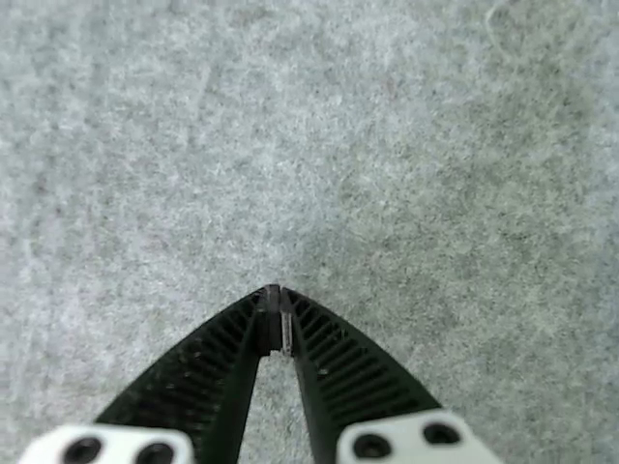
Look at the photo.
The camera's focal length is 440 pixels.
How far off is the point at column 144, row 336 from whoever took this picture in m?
0.137 meters

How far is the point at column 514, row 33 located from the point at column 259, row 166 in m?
0.085 meters

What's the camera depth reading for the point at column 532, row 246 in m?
0.135 meters

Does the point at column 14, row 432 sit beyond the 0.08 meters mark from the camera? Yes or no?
yes

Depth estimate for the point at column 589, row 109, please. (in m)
0.132 meters

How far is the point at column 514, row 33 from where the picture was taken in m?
0.131 meters

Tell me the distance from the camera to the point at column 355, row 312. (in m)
0.137 meters

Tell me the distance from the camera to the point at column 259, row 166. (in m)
0.133 meters

